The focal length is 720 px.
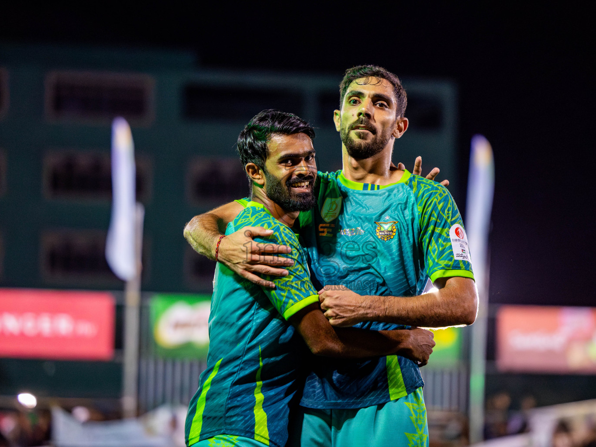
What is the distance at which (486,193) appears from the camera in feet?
54.6

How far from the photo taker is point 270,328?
2875mm

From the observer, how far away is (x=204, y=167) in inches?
1068

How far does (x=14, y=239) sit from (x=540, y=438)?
848 inches

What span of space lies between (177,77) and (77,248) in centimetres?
737

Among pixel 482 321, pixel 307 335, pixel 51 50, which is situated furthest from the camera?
pixel 51 50

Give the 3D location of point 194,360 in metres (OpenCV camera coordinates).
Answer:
(-2.47, 3.28, 17.25)

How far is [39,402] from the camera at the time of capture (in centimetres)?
1159

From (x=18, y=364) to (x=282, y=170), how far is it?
2305 centimetres

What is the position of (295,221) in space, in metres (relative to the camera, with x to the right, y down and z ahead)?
(-0.01, -0.01, 3.25)

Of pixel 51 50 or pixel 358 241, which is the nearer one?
pixel 358 241

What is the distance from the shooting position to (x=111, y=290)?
2657 centimetres

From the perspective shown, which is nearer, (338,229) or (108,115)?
(338,229)

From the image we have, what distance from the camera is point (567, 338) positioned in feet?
53.1

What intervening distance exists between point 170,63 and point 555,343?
681 inches

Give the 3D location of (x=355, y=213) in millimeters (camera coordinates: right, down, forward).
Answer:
(253, -43, 3176)

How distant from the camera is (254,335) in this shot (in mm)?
2874

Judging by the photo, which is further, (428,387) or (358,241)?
(428,387)

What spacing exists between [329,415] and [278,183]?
3.26 ft

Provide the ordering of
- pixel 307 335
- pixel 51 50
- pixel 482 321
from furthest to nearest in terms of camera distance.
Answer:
pixel 51 50
pixel 482 321
pixel 307 335

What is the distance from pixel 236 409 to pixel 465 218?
1927 centimetres

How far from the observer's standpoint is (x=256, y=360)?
2.86 metres

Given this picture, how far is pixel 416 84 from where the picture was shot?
27.2 m
